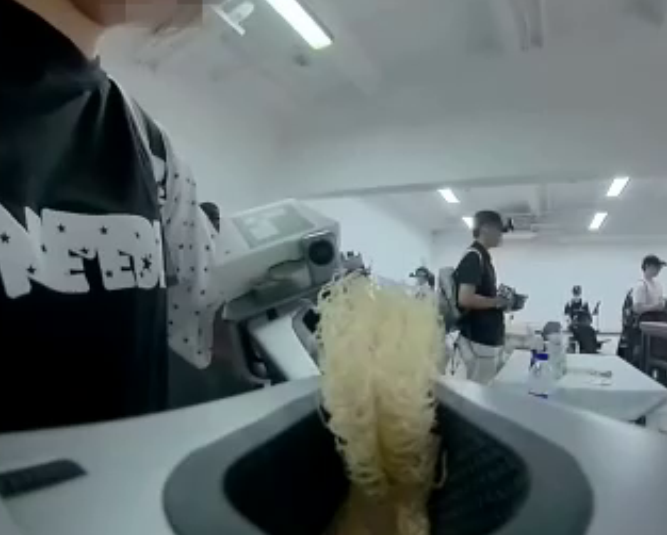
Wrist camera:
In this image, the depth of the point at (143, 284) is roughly 0.22 m.
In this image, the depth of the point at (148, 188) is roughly 0.24 m.
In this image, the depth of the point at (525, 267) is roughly 5.06 m.
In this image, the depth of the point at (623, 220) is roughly 3.89 m.
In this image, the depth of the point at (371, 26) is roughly 2.32 m.
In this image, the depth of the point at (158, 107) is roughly 2.48 m.
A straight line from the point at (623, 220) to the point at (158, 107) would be 6.33 m long.
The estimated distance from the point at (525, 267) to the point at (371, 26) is 4.63 m.
